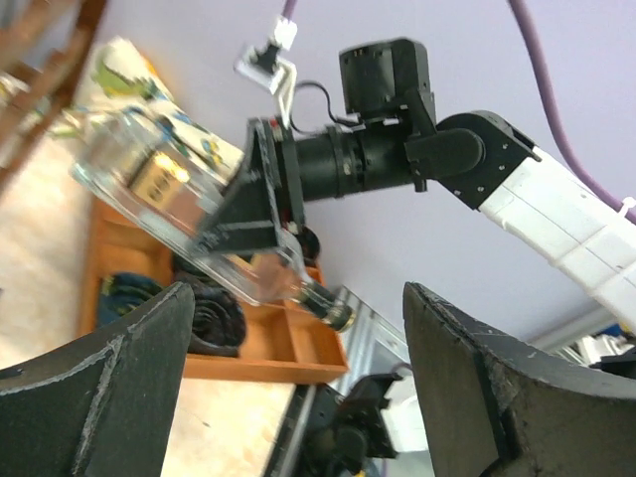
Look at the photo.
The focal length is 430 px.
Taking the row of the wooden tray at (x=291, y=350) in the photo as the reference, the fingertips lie above it.
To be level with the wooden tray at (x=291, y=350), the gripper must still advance 0.18 m.
